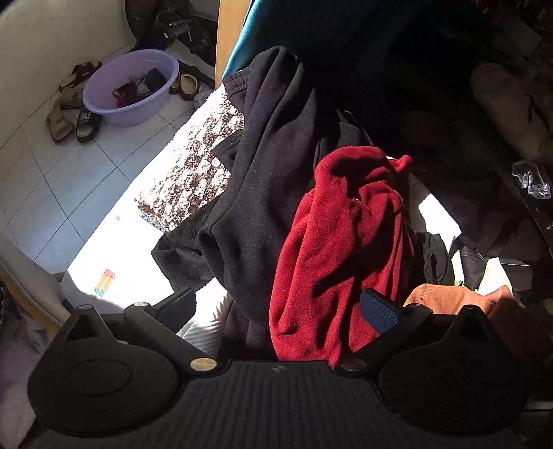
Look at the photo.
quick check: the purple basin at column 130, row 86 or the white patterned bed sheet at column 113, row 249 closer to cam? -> The white patterned bed sheet.
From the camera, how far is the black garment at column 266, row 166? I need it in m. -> 0.278m.
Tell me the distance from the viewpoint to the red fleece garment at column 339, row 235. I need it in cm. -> 26.1cm.
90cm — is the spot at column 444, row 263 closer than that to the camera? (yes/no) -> Yes.
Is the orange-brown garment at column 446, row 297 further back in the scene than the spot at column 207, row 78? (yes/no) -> No.
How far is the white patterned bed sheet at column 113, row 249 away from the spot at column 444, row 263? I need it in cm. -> 55.5cm.
